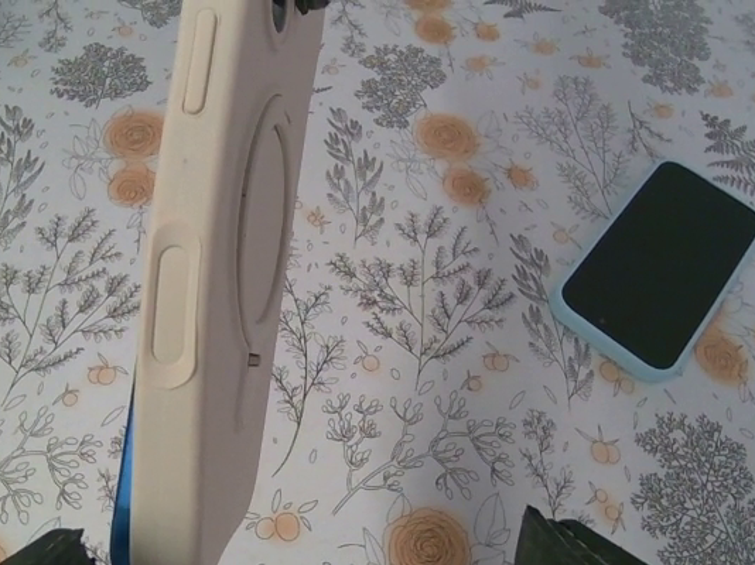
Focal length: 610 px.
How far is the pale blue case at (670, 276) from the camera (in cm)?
33.1
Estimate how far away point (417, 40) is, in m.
0.434
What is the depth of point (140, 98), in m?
0.388
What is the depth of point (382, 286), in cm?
33.8
